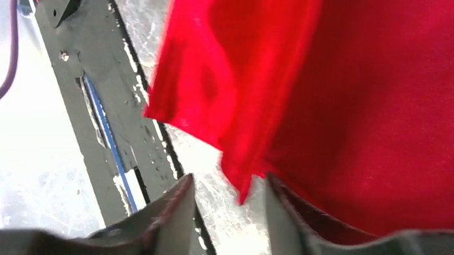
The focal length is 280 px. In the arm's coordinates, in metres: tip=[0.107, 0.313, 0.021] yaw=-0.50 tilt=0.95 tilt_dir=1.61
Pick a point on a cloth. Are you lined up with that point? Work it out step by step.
Cloth: at (343, 87)
Going straight down, the gripper lands at: (244, 175)
Error right in the picture ≈ 0.053 m
Error up in the picture ≈ 0.047 m
Picture right, in the arm's axes = (cos(yaw), sin(yaw)) = (cos(-0.50), sin(-0.50)) = (0.878, -0.479)
Picture up, in the arm's axes = (-sin(yaw), cos(yaw)) = (0.479, 0.878)
Move = error right × picture right + error up × picture up = 0.053 × (0.878, -0.479) + 0.047 × (0.479, 0.878) = (0.069, 0.016) m
New position = tip + move = (0.107, 0.313) + (0.069, 0.016) = (0.176, 0.329) m
Length of the move = √(0.069² + 0.016²) = 0.071 m
Lined up (within 0.02 m)? 0.071 ≥ 0.02, so no
